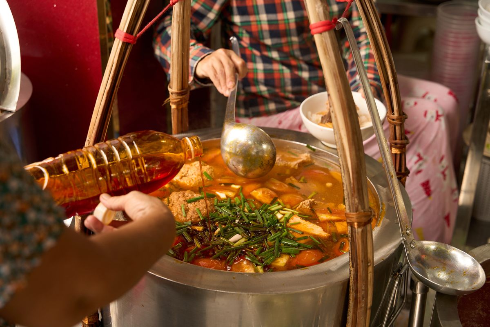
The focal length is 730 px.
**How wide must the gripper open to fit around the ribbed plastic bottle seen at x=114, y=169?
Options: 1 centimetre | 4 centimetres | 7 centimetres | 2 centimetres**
7 centimetres

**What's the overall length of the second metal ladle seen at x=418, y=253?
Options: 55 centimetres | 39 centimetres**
39 centimetres

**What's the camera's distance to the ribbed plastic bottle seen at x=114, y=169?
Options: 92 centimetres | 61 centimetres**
92 centimetres

